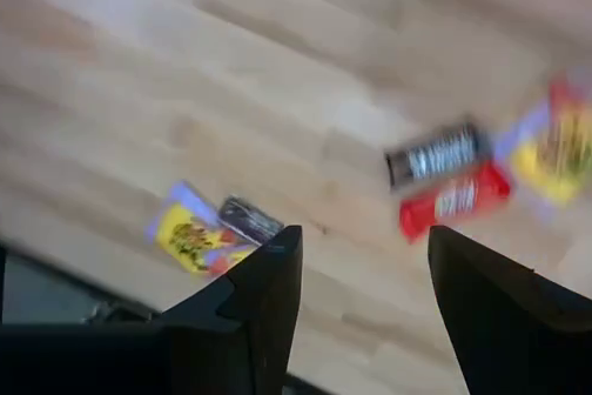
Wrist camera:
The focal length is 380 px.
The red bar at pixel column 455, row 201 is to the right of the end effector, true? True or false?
true

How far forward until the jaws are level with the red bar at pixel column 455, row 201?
Roughly 180 mm.

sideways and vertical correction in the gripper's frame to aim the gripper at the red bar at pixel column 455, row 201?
81 mm to the right, 65 mm down.

